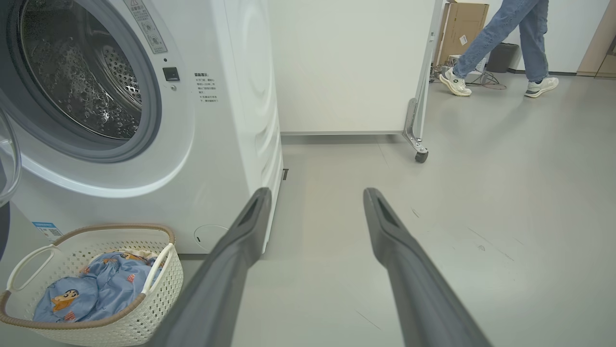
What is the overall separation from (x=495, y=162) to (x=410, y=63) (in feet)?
1.883

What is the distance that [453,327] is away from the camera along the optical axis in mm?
55

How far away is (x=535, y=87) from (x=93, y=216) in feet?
9.181

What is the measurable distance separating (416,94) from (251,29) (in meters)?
0.810

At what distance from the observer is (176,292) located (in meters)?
0.529

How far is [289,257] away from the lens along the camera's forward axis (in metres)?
0.663

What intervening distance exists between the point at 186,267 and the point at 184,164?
318 millimetres

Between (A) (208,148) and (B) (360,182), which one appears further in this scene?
(B) (360,182)

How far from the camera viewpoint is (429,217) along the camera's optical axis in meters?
0.774

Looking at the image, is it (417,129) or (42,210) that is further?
(417,129)

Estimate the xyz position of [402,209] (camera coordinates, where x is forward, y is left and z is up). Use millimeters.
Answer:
(802, -327, -67)

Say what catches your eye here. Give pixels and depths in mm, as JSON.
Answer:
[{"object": "cream basket", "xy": [159, 293], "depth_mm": 459}, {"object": "white washing machine", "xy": [231, 120], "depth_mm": 412}]

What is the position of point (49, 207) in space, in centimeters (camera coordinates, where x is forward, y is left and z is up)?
(54.0, 59.8, -4.3)

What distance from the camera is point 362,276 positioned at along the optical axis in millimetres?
610

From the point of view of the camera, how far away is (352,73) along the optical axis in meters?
0.986

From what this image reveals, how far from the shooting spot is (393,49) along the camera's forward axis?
3.051 feet

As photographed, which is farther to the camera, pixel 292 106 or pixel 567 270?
pixel 292 106

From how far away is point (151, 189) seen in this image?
19.91 inches
